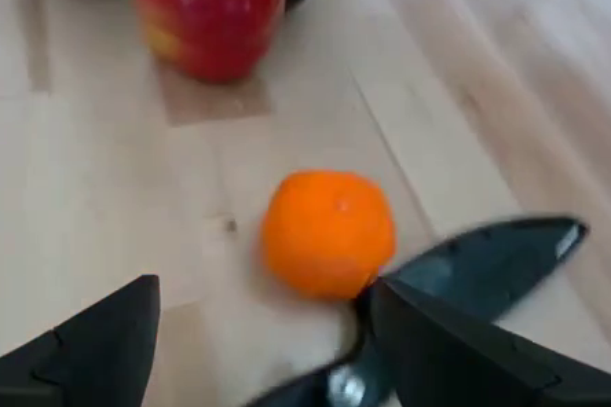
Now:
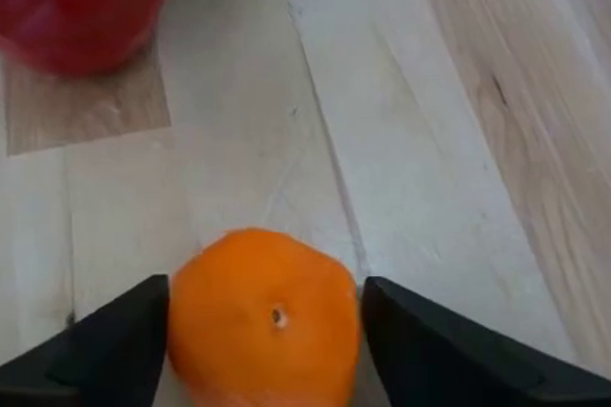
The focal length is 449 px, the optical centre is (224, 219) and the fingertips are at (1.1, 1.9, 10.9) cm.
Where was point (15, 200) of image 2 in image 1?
[180, 153]
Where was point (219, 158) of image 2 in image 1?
[310, 132]
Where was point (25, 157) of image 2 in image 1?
[182, 128]
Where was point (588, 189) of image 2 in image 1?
[535, 156]
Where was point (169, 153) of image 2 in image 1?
[277, 129]
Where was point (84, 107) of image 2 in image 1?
[218, 101]
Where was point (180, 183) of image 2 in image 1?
[288, 146]
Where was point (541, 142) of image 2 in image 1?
[504, 129]
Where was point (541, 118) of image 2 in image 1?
[501, 118]
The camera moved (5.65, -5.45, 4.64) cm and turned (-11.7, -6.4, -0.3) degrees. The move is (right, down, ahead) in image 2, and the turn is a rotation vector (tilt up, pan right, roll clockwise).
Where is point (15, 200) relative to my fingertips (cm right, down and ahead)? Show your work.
Match in image 1: (180, 153)
Lens distortion: small
With the camera's turn undone = (180, 153) rotated by (11.7, 6.4, 0.3) degrees = (230, 55)
Shift in x = 230 − 15 = 215 px
Pixels from centre = 230 − 224 = 6 px
Depth = (focal length × move right − pixels from centre × move ahead) ÷ shift = (449 × 5.65 − 6 × 4.64) ÷ 215 = (2536.85 − 27.84) ÷ 215 = 2509.01 ÷ 215 = 11.7 cm
Right of the camera = (x − centre x) × depth ÷ focal length = (15 − 224) × 11.7 ÷ 449 = -5.4 cm
Down from the camera = (y − centre y) × depth ÷ focal length = (200 − 219) × 11.7 ÷ 449 = -0.5 cm
Offset = (right, down, depth) − fingertips = (-5.4, -0.5, 11.7) − (1.1, 1.9, 10.9) = (-6.5, -2.4, 0.8) cm
Is that point where the fingertips would close? no
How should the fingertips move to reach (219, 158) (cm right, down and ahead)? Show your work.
Match in image 1: (310, 132)
Lens distortion: small
With the camera's turn undone = (310, 132) rotated by (11.7, 6.4, 0.3) degrees = (372, 28)
Shift in x = 372 − 219 = 153 px
Pixels from centre = 372 − 224 = 148 px
Depth = (focal length × move right − pixels from centre × move ahead) ÷ shift = (449 × 5.65 − 148 × 4.64) ÷ 153 = (2536.85 − 686.72) ÷ 153 = 1850.13 ÷ 153 = 12.1 cm
Right of the camera = (x − centre x) × depth ÷ focal length = (219 − 224) × 12.1 ÷ 449 = -0.1 cm
Down from the camera = (y − centre y) × depth ÷ focal length = (158 − 219) × 12.1 ÷ 449 = -1.6 cm
Offset = (right, down, depth) − fingertips = (-0.1, -1.6, 12.1) − (1.1, 1.9, 10.9) = (-1.2, -3.5, 1.2) cm
Is that point where the fingertips would close? no
